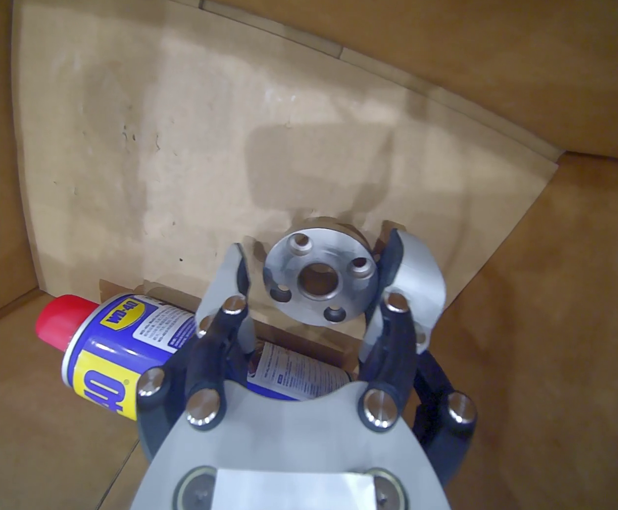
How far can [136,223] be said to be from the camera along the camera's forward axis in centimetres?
13.7

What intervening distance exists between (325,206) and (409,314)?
65 mm

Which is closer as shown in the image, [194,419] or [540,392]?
[194,419]

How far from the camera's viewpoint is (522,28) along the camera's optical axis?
0.040 m

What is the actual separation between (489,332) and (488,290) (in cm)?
2.1

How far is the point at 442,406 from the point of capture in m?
0.067

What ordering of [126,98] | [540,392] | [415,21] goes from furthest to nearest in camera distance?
1. [126,98]
2. [540,392]
3. [415,21]

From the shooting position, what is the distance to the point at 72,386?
11.4 centimetres

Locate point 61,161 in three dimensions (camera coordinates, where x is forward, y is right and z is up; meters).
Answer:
(0.123, -0.148, 0.056)

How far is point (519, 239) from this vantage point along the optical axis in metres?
0.108

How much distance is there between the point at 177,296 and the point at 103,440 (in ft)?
0.298

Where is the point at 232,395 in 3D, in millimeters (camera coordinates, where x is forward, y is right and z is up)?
(63, -21, -38)

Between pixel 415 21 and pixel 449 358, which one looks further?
pixel 449 358

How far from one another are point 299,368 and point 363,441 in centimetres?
9.1

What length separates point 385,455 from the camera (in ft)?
0.170

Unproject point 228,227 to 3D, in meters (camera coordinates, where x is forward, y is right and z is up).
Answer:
(0.131, -0.046, 0.016)

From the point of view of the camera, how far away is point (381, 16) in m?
0.058

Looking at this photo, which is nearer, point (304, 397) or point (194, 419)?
point (194, 419)

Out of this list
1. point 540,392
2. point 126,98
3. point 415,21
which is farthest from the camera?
point 126,98

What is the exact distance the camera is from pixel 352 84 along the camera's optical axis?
0.093 metres

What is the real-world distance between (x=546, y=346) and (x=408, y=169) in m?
0.089

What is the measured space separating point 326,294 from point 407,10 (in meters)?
0.099

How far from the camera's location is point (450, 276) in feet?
0.417
